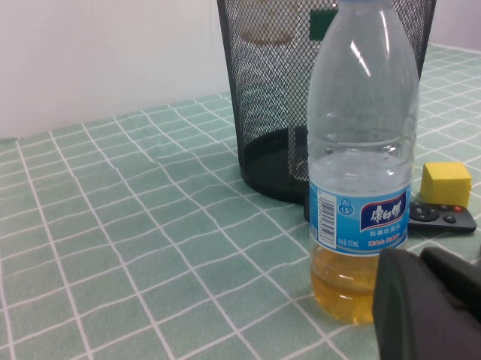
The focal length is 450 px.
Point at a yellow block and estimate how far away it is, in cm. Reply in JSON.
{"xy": [446, 180], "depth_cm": 41.3}
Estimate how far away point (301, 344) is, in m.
0.306
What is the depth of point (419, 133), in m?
0.585
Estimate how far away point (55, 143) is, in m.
0.658
